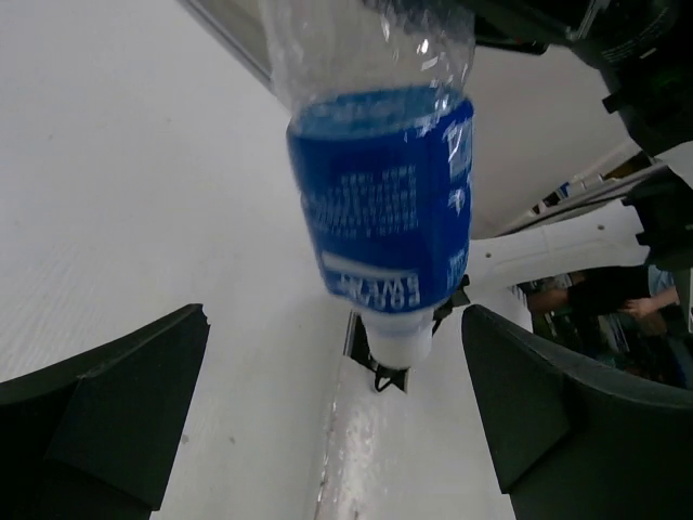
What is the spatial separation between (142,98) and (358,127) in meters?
0.400

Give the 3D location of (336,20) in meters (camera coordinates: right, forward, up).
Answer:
(-0.004, 0.121, 0.071)

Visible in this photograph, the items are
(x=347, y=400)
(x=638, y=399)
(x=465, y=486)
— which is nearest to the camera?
(x=638, y=399)

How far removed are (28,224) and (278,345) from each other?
0.244 m

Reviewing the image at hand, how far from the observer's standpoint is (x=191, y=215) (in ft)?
1.394

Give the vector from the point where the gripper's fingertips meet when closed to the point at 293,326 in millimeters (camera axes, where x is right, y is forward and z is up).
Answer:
(-57, 329, -52)

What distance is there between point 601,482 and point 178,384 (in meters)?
0.109

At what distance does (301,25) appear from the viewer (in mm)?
122

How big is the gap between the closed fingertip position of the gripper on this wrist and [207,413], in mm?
273

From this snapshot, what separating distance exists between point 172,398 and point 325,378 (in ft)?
1.239

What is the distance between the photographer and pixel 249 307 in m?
0.441

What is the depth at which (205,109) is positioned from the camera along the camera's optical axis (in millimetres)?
489

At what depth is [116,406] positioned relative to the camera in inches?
3.68

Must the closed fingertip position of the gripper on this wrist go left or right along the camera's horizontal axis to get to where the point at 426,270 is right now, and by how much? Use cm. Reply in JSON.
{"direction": "right", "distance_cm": 3.1}

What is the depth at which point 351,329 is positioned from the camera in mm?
549

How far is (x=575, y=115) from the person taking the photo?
0.655m

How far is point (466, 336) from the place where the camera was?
146 mm

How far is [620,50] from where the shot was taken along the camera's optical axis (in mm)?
207

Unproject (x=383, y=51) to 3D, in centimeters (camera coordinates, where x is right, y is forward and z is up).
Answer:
(1.0, 12.3, 6.3)

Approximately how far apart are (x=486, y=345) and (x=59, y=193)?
1.174ft

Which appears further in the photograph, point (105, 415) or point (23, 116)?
point (23, 116)

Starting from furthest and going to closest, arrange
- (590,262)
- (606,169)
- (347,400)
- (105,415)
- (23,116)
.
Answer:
(606,169) → (347,400) → (590,262) → (23,116) → (105,415)

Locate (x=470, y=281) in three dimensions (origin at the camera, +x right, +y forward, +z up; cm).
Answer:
(13.7, 48.2, -1.7)

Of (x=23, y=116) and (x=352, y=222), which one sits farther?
(x=23, y=116)

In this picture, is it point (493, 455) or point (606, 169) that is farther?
point (606, 169)

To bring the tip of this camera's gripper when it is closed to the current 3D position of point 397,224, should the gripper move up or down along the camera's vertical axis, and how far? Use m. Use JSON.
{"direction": "up", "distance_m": 0.029}

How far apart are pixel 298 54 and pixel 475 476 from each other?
2.222 feet
